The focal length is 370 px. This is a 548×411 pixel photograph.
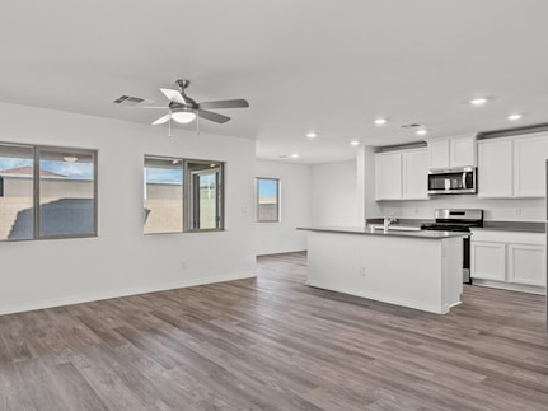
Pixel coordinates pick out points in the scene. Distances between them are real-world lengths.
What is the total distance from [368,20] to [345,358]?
2.66 meters

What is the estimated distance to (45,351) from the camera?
3179mm

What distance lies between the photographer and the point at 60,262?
468 cm

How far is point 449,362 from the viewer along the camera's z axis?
3.33 metres

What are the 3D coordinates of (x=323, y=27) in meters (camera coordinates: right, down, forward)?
(0.34, -1.27, 2.73)

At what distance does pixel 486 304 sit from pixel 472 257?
4.60 feet

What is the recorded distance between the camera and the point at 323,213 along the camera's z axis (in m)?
10.9

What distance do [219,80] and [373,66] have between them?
146cm

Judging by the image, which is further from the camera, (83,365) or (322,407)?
(83,365)

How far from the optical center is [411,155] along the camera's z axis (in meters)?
7.87

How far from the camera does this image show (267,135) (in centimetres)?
667

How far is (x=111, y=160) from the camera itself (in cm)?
515

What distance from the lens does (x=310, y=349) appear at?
137 inches

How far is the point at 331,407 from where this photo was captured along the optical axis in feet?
8.18

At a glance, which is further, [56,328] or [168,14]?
[56,328]

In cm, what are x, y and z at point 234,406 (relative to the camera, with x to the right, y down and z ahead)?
(-27, 131, 244)

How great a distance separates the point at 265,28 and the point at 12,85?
2.86 metres

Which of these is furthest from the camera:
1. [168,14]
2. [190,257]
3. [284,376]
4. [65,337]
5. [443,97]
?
[190,257]

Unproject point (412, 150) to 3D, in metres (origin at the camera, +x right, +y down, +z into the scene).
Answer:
(2.71, -1.09, 7.85)

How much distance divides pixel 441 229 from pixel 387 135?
1943 millimetres

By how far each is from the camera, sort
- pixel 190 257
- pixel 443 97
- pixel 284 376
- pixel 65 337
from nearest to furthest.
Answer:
pixel 284 376 → pixel 65 337 → pixel 443 97 → pixel 190 257

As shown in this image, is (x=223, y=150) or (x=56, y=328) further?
(x=223, y=150)

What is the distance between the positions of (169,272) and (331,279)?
255 centimetres
